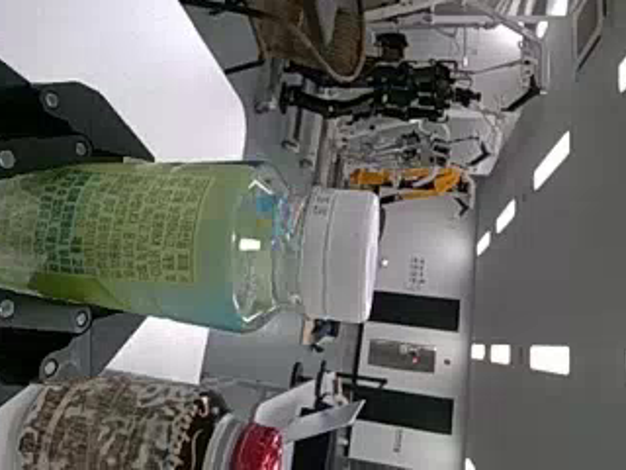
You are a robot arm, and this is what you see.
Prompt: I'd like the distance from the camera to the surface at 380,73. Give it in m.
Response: Roughly 2.512 m.

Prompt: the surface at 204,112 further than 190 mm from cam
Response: Yes

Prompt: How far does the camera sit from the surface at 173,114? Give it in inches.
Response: About 13.5 in.

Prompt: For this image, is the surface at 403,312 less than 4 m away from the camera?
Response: No

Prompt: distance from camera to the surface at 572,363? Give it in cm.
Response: The depth is 395.6 cm.

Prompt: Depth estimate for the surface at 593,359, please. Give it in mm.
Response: Approximately 3545 mm.

